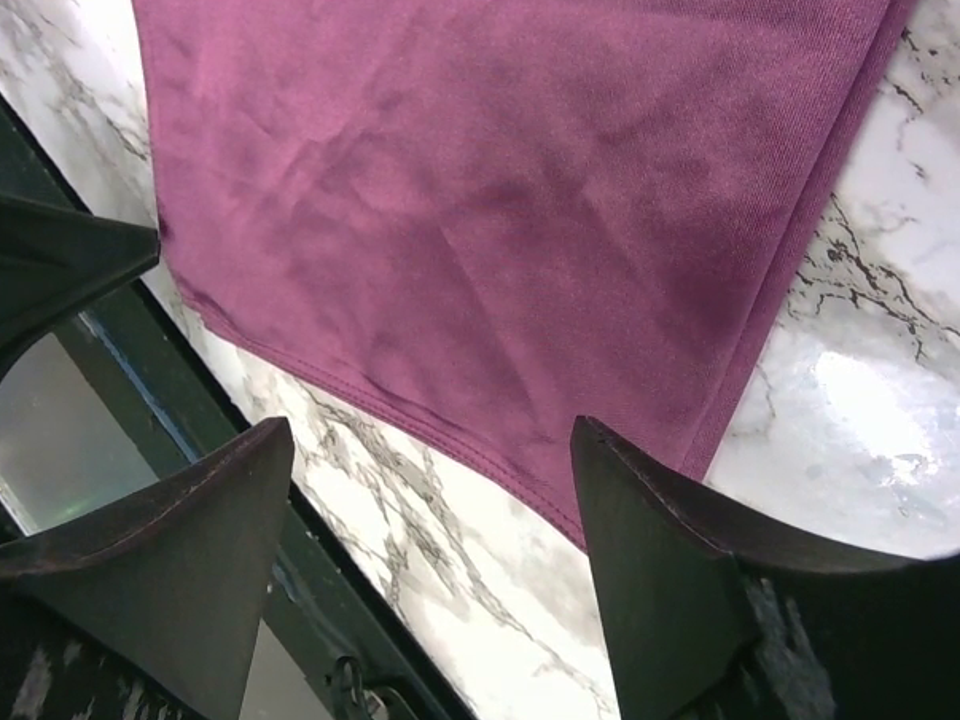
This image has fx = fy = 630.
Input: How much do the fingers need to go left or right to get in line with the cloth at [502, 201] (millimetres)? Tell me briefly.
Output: Around 21 millimetres to the right.
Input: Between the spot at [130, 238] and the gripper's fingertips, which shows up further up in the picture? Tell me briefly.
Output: The spot at [130, 238] is further up in the picture.
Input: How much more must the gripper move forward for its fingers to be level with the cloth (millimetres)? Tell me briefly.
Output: Around 75 millimetres forward.
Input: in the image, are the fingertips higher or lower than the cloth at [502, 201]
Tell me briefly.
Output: The fingertips are lower in the image.
